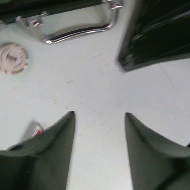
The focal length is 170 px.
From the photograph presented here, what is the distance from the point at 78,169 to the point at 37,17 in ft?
0.762

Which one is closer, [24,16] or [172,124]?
[24,16]

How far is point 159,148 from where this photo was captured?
0.071 m

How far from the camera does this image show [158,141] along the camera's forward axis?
8.2 cm

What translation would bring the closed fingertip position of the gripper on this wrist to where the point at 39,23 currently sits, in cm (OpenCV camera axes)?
(-6.8, -10.1, 5.0)

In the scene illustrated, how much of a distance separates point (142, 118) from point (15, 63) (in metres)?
0.210

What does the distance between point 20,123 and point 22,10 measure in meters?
0.148

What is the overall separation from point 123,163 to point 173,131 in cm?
10.8

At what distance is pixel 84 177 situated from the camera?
0.286 m

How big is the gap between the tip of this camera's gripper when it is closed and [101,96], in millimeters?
117

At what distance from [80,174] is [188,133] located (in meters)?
0.214

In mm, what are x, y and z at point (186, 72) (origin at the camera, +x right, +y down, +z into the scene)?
(159, -39, 288)

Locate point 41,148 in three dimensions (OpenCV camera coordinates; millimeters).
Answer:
(-23, 23, 74)

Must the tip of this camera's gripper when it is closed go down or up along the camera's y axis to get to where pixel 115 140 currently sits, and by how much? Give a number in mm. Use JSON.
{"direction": "down", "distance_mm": 58}

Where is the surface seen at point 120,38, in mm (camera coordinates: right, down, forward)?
(39, -85, 254)

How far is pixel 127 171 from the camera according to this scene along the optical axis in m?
0.302

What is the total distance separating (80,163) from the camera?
11.01 inches

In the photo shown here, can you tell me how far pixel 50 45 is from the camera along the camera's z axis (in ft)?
0.776

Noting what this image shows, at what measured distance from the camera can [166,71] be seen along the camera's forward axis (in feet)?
0.918

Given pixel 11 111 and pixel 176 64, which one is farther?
pixel 176 64

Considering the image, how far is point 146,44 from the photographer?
0.329 ft

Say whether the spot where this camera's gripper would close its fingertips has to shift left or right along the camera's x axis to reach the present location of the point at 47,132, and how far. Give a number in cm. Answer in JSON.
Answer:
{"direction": "left", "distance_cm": 3.1}

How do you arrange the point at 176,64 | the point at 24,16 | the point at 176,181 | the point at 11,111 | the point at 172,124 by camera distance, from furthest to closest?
the point at 172,124 > the point at 176,64 > the point at 11,111 > the point at 24,16 > the point at 176,181

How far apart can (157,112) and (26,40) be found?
23.4cm

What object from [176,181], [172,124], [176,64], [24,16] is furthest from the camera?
[172,124]

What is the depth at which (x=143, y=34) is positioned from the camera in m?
0.097

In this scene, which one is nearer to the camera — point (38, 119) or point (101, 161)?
point (38, 119)
